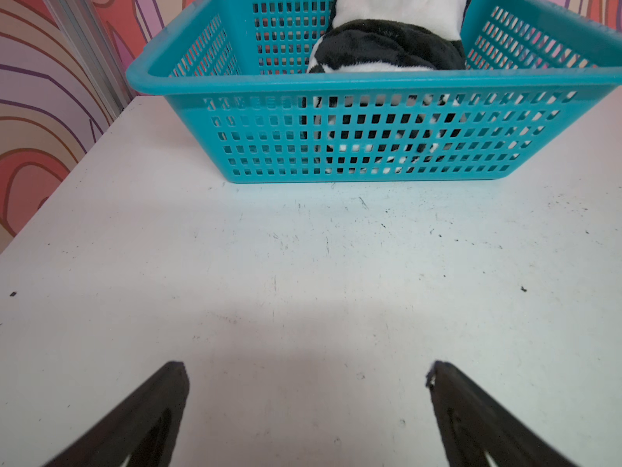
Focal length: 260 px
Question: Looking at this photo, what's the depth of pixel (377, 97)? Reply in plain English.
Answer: Pixel (377, 97) lies at roughly 17.7 centimetres from the camera.

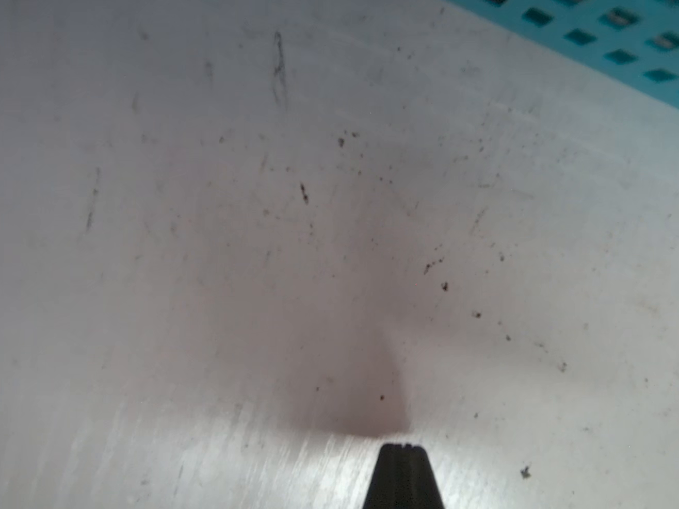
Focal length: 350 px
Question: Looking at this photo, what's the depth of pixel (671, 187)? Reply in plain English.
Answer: Pixel (671, 187) lies at roughly 8.9 centimetres from the camera.

